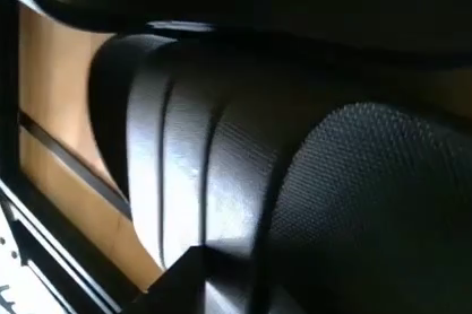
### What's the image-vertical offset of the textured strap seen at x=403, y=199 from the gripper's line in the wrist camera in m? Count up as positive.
0.027

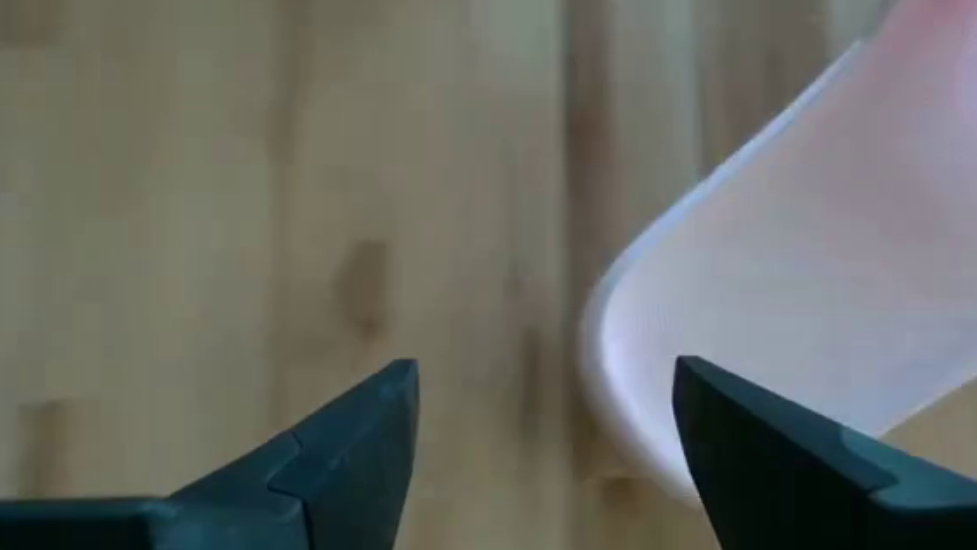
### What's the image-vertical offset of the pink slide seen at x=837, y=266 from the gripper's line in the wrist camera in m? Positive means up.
0.002

